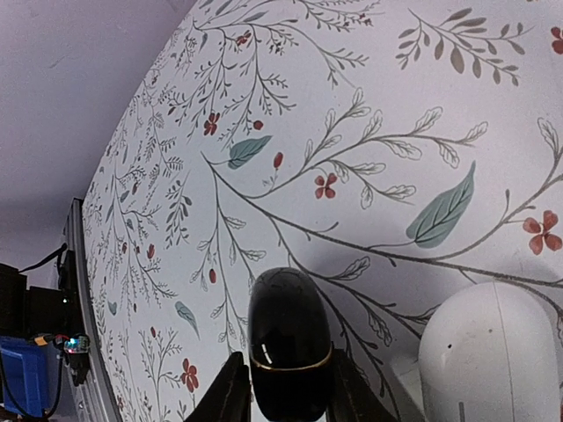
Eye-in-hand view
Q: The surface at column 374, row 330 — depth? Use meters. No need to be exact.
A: Its depth is about 0.10 m.
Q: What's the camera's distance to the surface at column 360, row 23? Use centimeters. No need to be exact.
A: 14 cm.
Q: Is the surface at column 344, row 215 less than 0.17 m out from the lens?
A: yes
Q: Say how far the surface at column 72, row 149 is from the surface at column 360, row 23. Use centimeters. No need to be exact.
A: Looks like 48 cm.
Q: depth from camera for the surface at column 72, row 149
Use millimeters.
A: Roughly 408 mm.
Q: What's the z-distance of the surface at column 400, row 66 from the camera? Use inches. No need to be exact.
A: 5 in from the camera.
